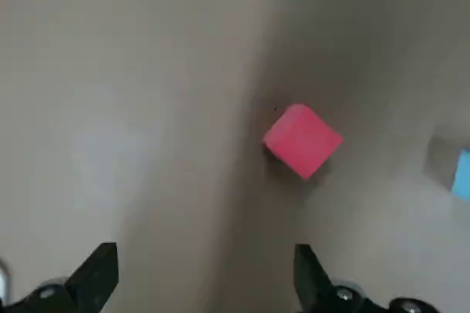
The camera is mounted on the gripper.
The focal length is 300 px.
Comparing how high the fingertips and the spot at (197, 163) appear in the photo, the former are lower.
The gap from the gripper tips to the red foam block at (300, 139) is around 0.211 meters.
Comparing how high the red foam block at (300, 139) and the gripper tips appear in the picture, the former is higher.
